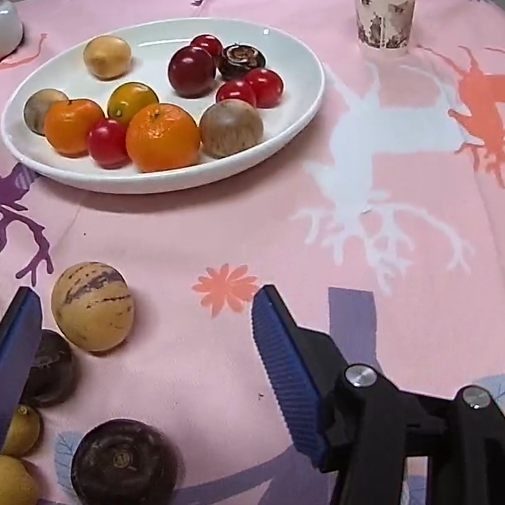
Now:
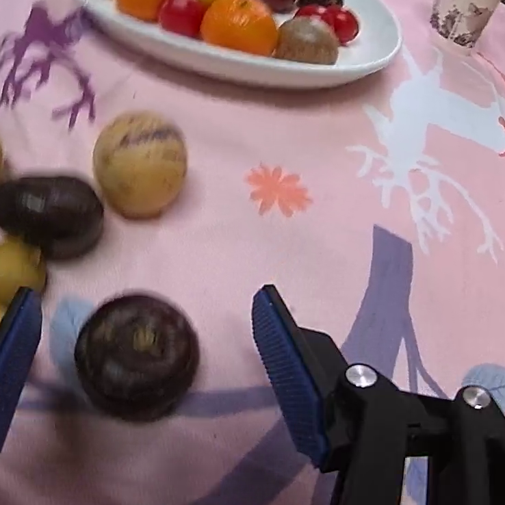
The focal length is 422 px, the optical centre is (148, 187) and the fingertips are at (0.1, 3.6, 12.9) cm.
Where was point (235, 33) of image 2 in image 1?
[155, 148]
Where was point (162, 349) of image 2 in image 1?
[138, 466]
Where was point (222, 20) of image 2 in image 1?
[141, 138]
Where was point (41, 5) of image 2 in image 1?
out of view
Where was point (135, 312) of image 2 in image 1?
[110, 438]
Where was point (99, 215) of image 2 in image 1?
[67, 361]
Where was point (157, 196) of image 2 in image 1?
[109, 336]
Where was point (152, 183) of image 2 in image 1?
[100, 328]
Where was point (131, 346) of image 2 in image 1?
[113, 467]
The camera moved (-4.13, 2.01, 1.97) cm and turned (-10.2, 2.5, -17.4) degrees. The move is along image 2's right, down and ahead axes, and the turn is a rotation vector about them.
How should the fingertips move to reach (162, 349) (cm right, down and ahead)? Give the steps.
Same point in image 1: (138, 466)
Lens distortion: too large to triangulate
Depth by eye ≈ 12.6 cm
Right of the camera ≈ 0.4 cm
Down from the camera ≈ 5.1 cm
Offset = (right, down, depth) - fingertips = (0.4, 5.1, 12.6) - (0.1, 3.6, 12.9) = (0.3, 1.5, -0.3) cm
If I closed now, would that point be between the fingertips? maybe
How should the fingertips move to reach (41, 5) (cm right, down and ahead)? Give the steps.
Same point in image 1: out of view, so can't triangulate
Depth by eye ≈ 27.5 cm
Right of the camera ≈ -7.7 cm
Down from the camera ≈ -13.1 cm
Offset = (right, down, depth) - fingertips = (-7.7, -13.1, 27.5) - (0.1, 3.6, 12.9) = (-7.8, -16.7, 14.6) cm
If I closed now, would that point be between the fingertips? no
